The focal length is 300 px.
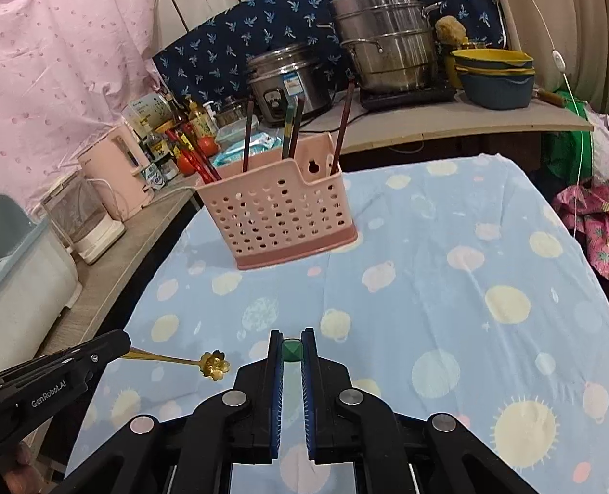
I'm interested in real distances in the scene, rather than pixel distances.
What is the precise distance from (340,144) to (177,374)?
364mm

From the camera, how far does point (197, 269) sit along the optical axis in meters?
0.476

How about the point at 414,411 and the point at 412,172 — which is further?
the point at 412,172

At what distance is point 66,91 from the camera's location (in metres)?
0.658

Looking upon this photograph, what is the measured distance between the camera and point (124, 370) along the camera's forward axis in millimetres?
356

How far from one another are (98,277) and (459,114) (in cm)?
91.5

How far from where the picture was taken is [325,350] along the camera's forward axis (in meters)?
0.295

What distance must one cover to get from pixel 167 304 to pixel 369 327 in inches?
12.48

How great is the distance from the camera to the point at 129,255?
1.776 feet

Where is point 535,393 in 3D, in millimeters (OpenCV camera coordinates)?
(206, 123, 179)

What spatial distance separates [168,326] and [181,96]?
3.938ft

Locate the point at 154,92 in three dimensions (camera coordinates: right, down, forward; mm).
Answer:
(-680, -730, 1120)

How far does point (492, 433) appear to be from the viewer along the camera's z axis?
0.173m

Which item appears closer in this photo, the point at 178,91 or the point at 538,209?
the point at 538,209

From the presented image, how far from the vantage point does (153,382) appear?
32.4 centimetres

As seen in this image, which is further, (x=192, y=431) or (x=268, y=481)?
(x=268, y=481)

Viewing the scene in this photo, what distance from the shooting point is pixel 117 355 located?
168 mm
